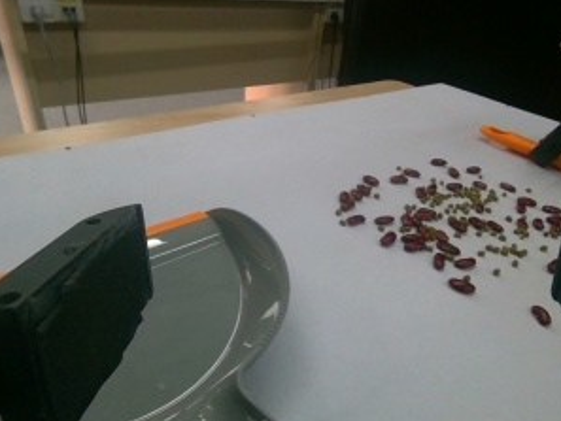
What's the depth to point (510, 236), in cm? 30.3 centimetres
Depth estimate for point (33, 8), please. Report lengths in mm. 1268 millimetres
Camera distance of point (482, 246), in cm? 28.9 centimetres
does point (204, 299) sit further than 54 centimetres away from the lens No
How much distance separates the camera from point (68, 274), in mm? 66 millimetres
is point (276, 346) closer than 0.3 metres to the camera Yes
